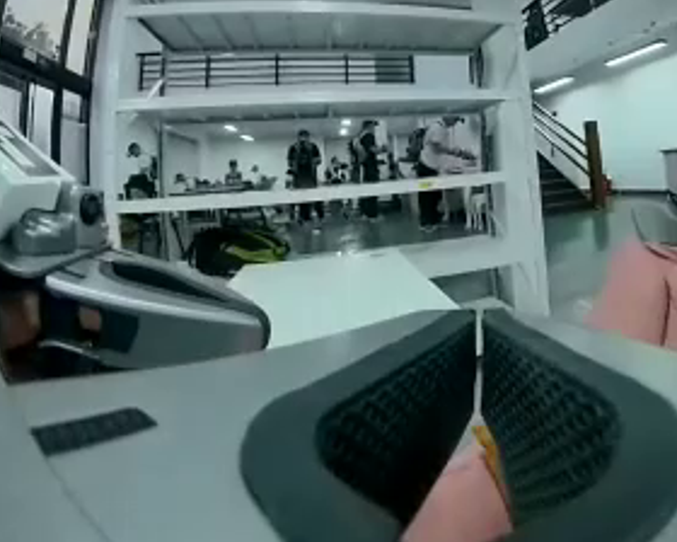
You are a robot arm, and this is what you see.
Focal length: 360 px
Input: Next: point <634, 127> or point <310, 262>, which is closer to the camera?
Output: Point <310, 262> is closer.
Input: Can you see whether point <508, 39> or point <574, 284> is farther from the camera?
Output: It's point <574, 284>.
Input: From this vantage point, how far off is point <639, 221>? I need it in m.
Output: Around 1.44 m.
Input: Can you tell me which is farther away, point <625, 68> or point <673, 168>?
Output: point <625, 68>
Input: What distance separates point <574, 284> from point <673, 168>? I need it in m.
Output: Roughly 2.72 m in a straight line.
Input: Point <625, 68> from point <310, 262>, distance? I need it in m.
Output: It comes to 5.67 m.
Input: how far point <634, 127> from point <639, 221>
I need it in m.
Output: 4.24 m or so.
